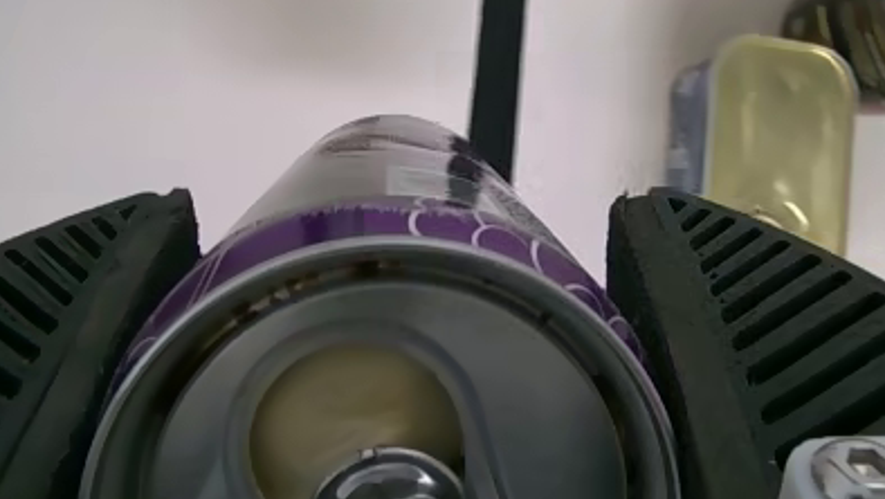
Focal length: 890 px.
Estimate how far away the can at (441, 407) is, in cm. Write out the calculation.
Physical size: about 5.0 cm
Edge pixels: (108, 407), (661, 407)
Apparent size = 661 - 108 = 553 px
Depth = focal length * physical size / apparent size = 890 * 5.0 / 553 = 8.0 cm
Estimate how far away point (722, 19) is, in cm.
36.9
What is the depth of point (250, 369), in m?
0.080
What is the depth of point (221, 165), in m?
0.333
